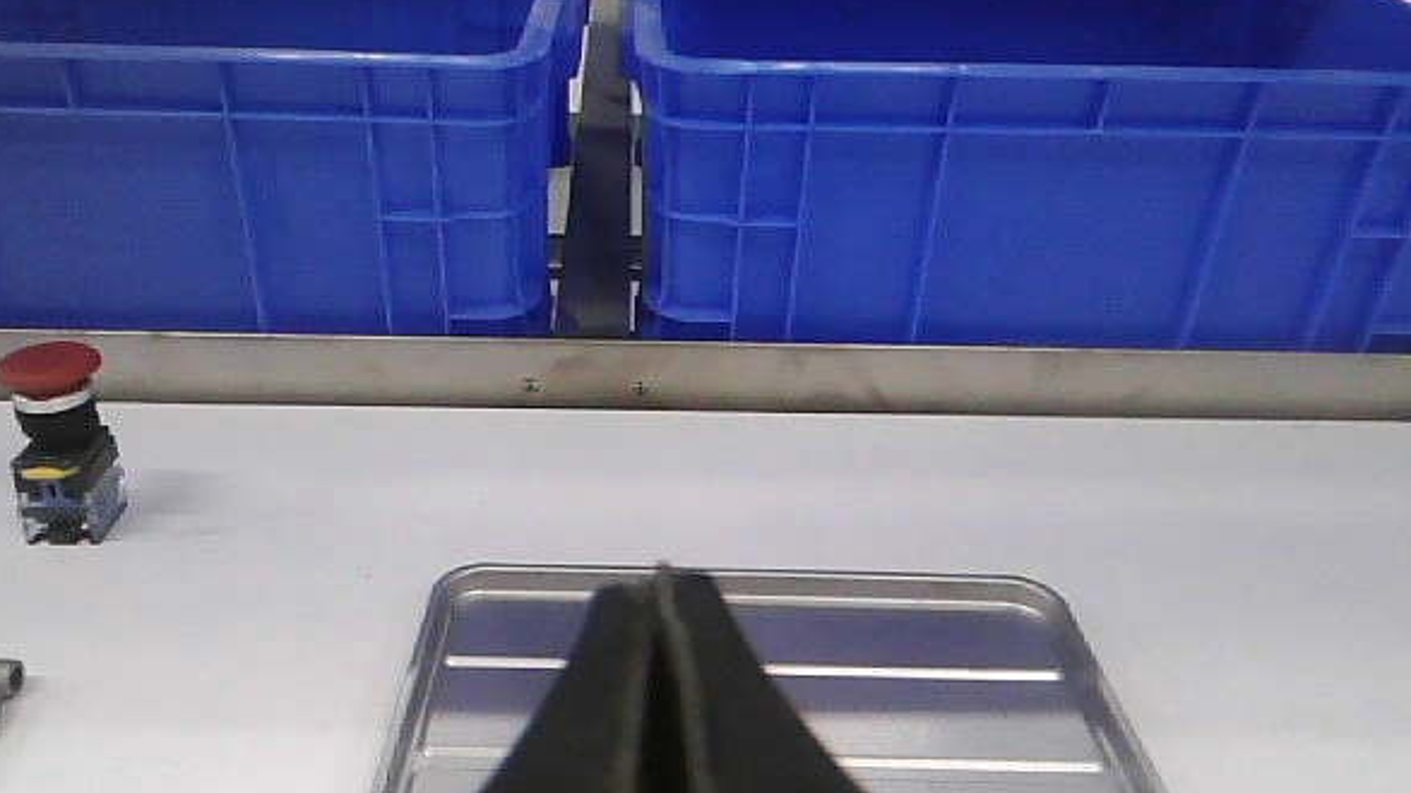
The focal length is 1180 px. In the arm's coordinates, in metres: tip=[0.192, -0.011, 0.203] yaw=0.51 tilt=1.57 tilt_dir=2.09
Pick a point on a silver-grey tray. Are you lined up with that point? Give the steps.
Silver-grey tray: pixel (960, 695)
Going straight down, the gripper lands: below the picture
Gap right in the picture: about 0.108 m
Gap up in the picture: about 0.241 m
Picture right, in the arm's axes = (cos(yaw), sin(yaw)) = (cos(0.51), sin(0.51)) = (0.873, 0.488)
Picture up, in the arm's axes = (-sin(yaw), cos(yaw)) = (-0.488, 0.873)
Move = gap right * picture right + gap up * picture up = 0.108 * (0.873, 0.488) + 0.241 * (-0.488, 0.873) = (-0.023, 0.263) m
Goal = tip + move = (0.192, -0.011) + (-0.023, 0.263) = (0.169, 0.252) m
Length of the move = sqrt((-0.023)^2 + 0.263^2) = 0.264 m
Lined up (within 0.02 m)? 0.264 >= 0.02, so no
